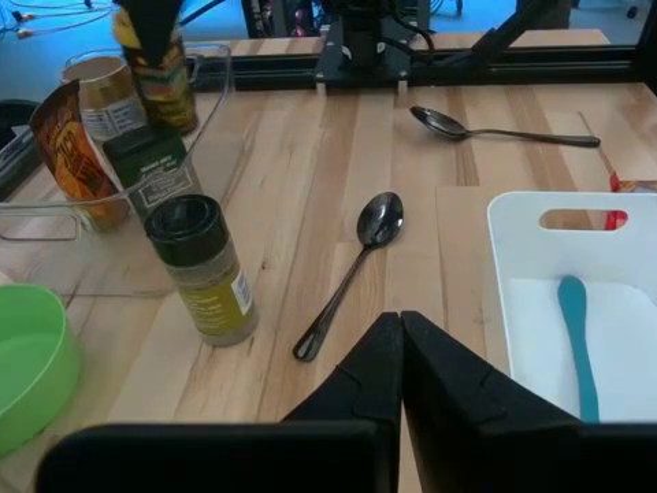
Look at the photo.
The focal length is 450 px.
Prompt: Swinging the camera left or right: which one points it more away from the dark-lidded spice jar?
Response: right

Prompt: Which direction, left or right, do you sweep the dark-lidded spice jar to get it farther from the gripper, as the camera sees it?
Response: left

